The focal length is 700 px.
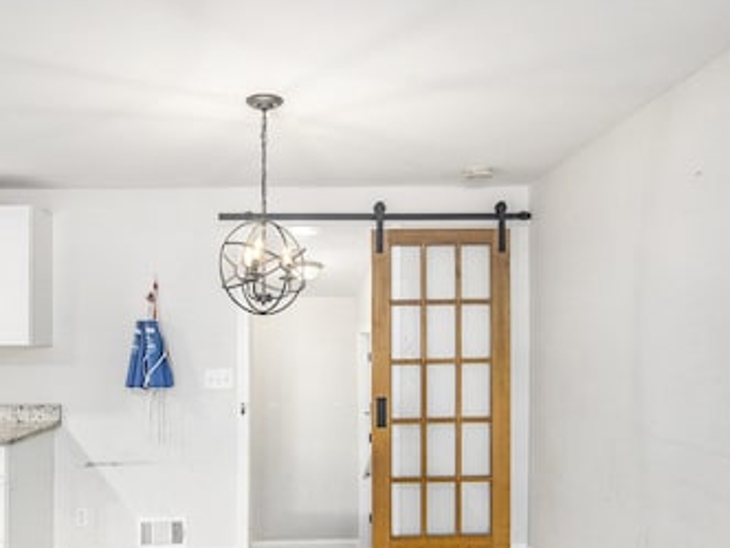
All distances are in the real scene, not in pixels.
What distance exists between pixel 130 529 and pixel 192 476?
483 millimetres

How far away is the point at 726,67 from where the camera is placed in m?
2.43

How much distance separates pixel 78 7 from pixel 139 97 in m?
0.73

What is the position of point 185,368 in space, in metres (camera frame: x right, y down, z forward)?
(-1.10, 0.58, 4.18)

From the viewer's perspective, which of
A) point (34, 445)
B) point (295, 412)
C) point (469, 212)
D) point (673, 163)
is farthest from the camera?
point (295, 412)

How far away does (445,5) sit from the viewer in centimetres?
207

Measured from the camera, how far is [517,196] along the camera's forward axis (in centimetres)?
446

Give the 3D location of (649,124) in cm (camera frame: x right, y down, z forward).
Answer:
(112, -58, 294)

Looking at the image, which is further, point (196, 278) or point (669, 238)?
point (196, 278)

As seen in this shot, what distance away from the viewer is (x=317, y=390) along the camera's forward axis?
251 inches

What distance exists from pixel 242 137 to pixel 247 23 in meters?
1.17

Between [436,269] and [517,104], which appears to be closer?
[517,104]

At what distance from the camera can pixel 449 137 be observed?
11.1 feet

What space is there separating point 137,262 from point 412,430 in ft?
6.45

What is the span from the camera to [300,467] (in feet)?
20.9

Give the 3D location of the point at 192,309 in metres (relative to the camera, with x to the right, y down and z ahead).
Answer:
(-1.06, 0.22, 4.22)

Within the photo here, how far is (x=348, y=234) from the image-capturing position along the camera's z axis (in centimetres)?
441

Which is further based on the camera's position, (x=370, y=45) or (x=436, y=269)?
(x=436, y=269)

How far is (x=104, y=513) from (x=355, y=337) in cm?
292

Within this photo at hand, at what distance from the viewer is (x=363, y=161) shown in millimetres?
3785

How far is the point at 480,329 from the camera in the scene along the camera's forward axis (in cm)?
438

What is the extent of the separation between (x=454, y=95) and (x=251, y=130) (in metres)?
0.93

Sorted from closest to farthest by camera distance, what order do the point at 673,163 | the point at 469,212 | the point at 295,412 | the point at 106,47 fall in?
the point at 106,47 < the point at 673,163 < the point at 469,212 < the point at 295,412
